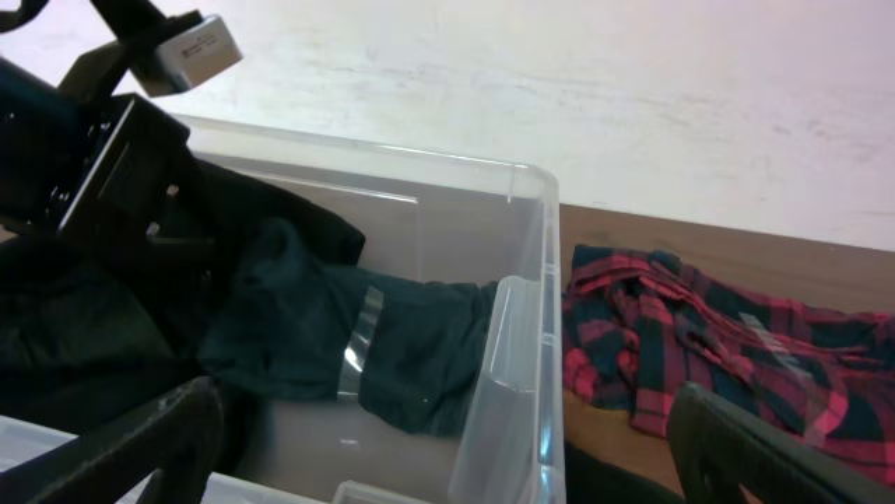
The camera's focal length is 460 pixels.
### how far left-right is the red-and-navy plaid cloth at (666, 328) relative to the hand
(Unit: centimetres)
It's 15 cm to the right.

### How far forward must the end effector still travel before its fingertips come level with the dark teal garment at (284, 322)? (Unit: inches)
Approx. 6 in.

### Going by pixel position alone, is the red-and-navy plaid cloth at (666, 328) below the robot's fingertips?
No.

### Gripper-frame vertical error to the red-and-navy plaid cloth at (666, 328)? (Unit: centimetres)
You'd move 10 cm down.

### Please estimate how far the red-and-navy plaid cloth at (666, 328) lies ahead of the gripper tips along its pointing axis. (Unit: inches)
Approx. 7 in.

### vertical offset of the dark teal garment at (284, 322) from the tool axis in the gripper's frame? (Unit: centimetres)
You'd move 8 cm down.

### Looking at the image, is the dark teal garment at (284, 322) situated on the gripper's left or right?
I'd say left.

